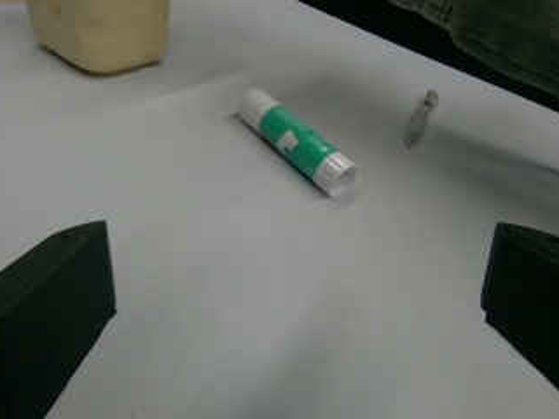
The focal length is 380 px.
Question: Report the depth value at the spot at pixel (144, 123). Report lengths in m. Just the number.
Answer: 0.252

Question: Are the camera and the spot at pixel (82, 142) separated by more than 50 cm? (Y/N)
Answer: N

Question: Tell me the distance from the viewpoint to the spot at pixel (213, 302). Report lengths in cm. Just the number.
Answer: 16.7

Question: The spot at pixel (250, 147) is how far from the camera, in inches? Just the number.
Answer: 10.4

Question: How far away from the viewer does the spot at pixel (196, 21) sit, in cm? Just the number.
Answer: 41.8

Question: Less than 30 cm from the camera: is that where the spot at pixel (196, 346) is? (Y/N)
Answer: Y

